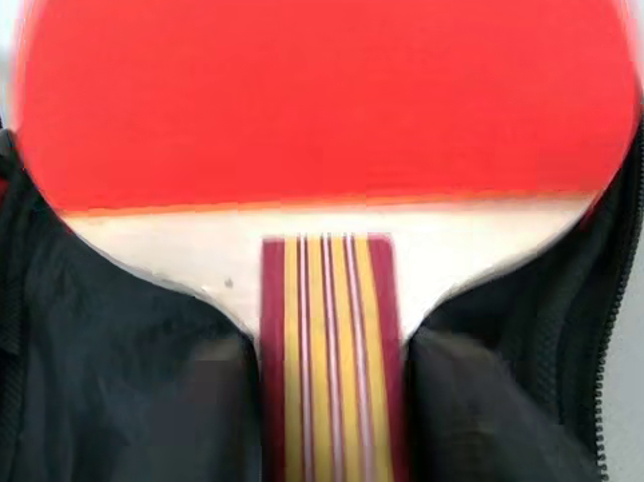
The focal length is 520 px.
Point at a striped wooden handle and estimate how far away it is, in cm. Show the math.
Location: (336, 470)
Edges: (266, 425), (402, 425)
Size in pixels = 402 - 266 = 136 px
Actual size ≈ 2.1 cm
Distance = focal length × actual size / size in pixels = 520 × 2.1 / 136 = 8.0 cm
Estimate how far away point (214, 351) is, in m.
0.08
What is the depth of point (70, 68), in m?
0.11
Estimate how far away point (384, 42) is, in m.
0.11
